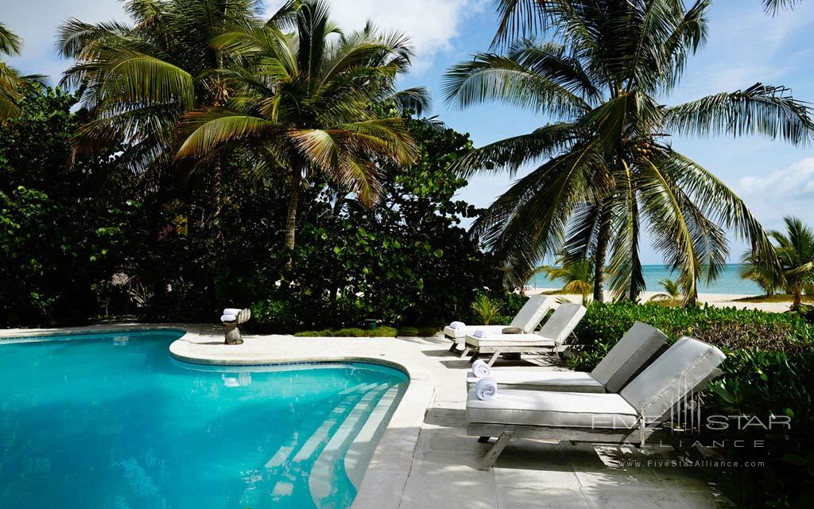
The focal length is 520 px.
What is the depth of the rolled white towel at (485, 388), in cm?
403.5
